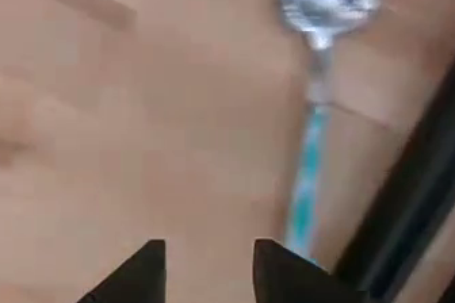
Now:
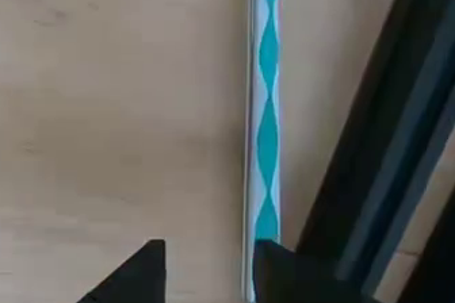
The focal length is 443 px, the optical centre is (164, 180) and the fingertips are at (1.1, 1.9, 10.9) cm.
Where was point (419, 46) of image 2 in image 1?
[419, 172]
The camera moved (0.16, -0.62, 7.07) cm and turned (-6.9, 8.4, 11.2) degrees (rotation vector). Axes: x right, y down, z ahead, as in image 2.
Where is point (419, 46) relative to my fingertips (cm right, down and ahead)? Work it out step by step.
In image 1: (419, 172)
Lens distortion: small
With the camera's turn undone = (419, 172) rotated by (6.9, -8.4, -11.2) degrees = (331, 80)
Disparity in x = 331 − 419 = -88 px
Pixels from centre = 331 − 164 = 167 px
Depth = (focal length × move right − pixels from centre × move ahead) / disparity = (443 × 0.16 − 167 × 7.07) / (-88) = (70.88 − 1180.69) / (-88) = -1109.81 / (-88) = 12.6 cm
Right of the camera = (x − centre x) × depth / focal length = (419 − 164) × 12.6 / 443 = 7.3 cm
Down from the camera = (y − centre y) × depth / focal length = (46 − 180) × 12.6 / 443 = -3.8 cm
From the fingertips = (right, down, depth) − fingertips = (7.3, -3.8, 12.6) − (1.1, 1.9, 10.9) = (6.2, -5.7, 1.7) cm
Is that point where the fingertips would close? no
